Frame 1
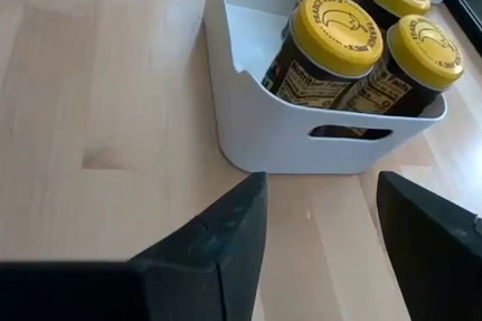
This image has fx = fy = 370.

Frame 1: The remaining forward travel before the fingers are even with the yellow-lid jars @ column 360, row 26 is 9.9 cm.
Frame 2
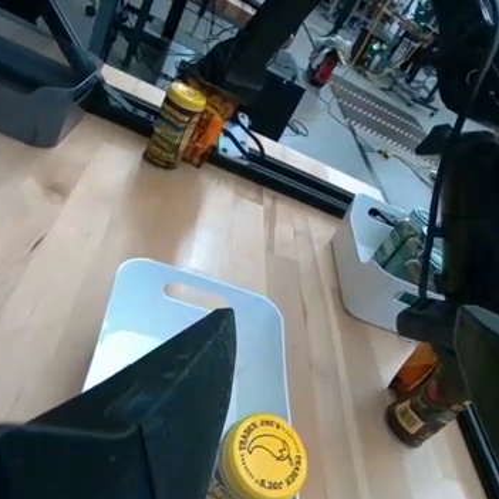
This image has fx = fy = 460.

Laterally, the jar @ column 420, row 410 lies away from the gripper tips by 11.1 cm to the right.
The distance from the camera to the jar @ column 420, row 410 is 45.2 cm.
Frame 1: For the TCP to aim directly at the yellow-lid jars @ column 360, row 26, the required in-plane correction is 2.7 cm to the right and 4.1 cm up.
